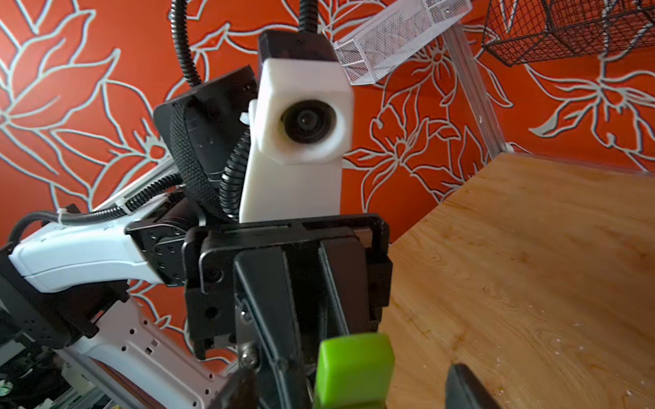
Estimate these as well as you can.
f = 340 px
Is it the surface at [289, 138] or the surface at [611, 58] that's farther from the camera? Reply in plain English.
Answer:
The farther one is the surface at [611, 58].
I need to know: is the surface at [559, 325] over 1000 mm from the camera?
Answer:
Nope.
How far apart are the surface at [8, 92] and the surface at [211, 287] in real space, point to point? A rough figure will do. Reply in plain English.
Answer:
Just about 693 mm.
